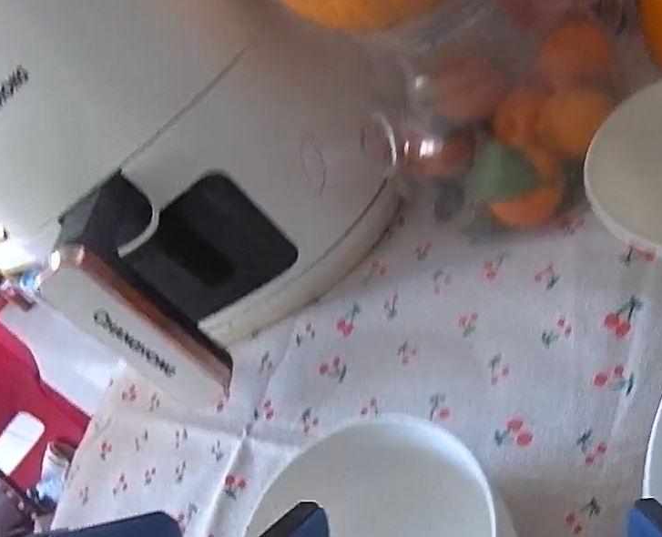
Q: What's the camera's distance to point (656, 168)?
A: approx. 0.281 meters
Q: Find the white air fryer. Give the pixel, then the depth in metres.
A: (113, 115), 0.312 meters
